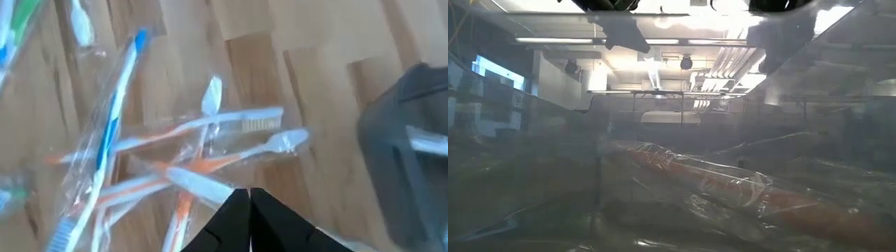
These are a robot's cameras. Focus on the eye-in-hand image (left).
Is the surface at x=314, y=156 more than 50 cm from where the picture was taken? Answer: nope
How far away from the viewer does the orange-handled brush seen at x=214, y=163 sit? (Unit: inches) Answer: around 9.3 in
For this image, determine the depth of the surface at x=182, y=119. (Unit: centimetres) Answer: around 25.6 cm
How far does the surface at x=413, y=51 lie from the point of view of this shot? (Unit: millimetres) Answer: around 260 mm
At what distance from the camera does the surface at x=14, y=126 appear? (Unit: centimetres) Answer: around 25.9 cm
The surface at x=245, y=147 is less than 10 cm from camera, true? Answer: nope
